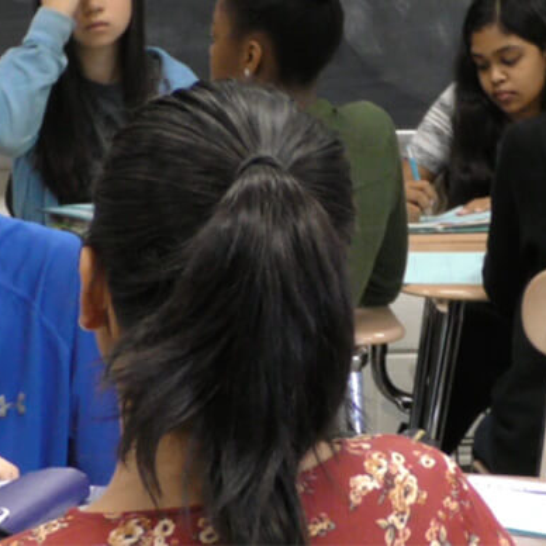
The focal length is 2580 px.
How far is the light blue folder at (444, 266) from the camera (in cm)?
579.3
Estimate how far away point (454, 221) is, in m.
6.430
